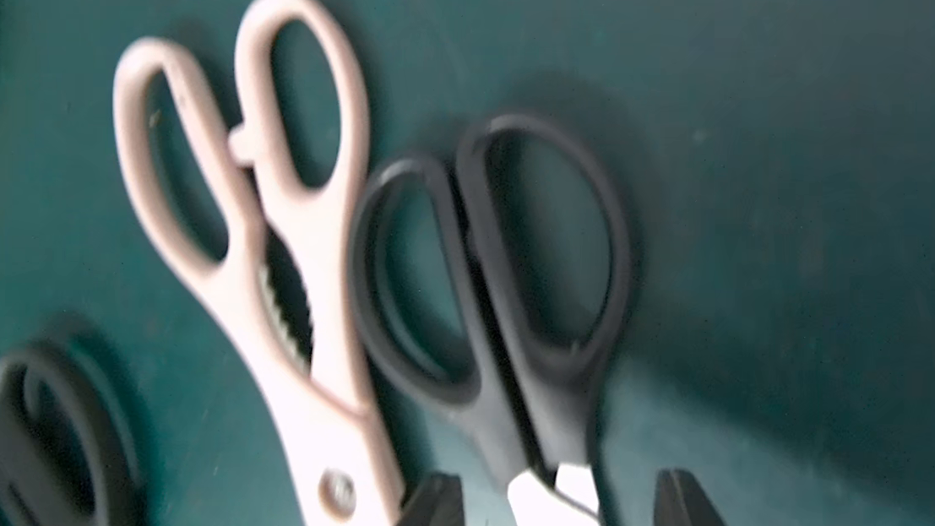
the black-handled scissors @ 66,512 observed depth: 16.6 cm
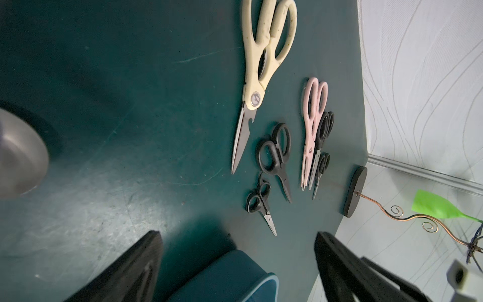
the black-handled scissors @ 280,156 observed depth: 25.3 cm
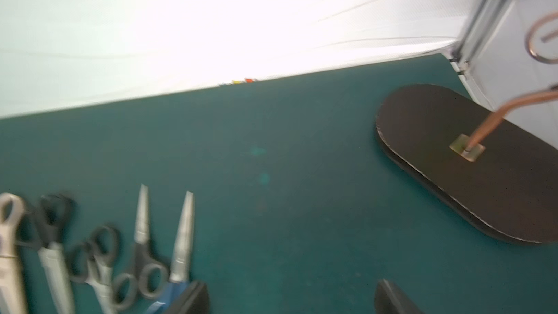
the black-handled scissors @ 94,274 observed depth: 27.0 cm
